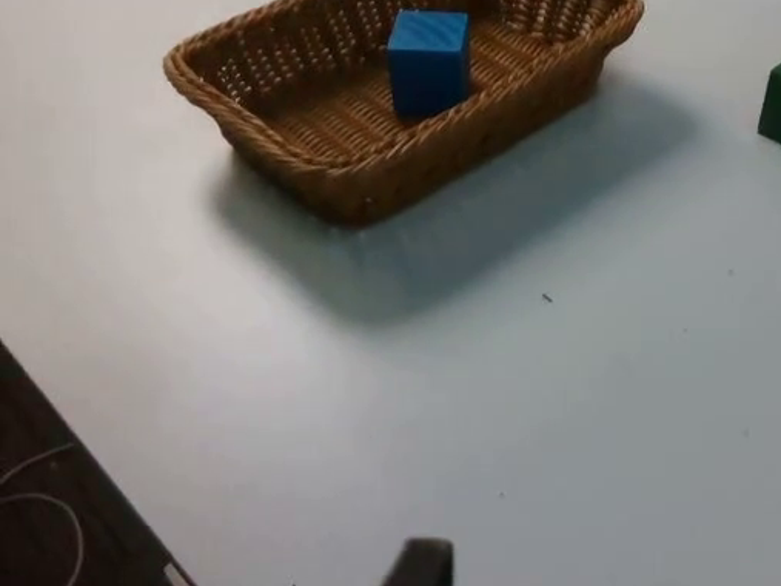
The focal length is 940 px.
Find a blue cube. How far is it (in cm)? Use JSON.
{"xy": [430, 62], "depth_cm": 62.7}
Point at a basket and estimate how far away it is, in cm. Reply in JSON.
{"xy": [355, 191], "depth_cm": 55.5}
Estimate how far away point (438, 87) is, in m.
0.641
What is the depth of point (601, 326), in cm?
53.8
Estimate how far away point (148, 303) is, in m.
0.554
